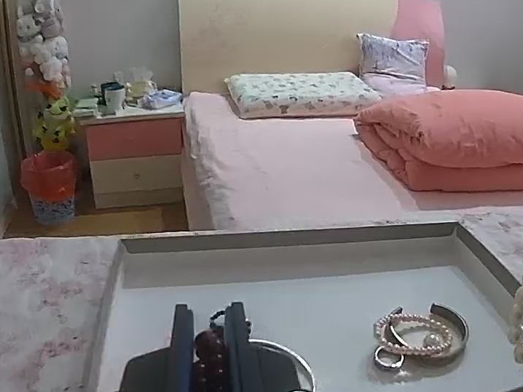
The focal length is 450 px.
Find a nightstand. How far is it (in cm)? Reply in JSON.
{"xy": [135, 146], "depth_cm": 200.2}
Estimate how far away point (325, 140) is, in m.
1.628
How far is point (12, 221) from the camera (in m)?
2.010
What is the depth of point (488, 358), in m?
0.273
